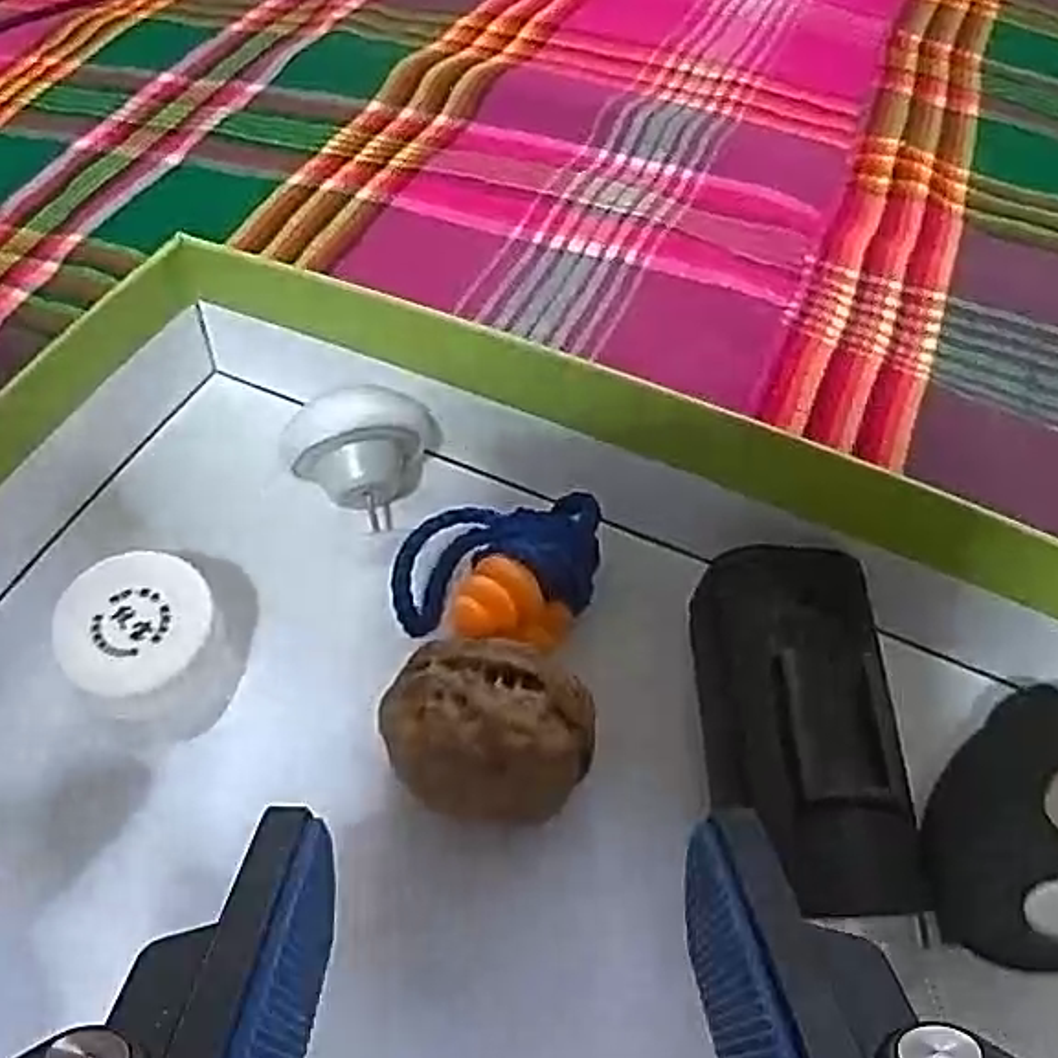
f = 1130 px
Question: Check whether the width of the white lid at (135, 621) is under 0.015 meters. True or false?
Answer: False.

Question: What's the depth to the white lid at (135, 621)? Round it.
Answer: Roughly 17 centimeters.

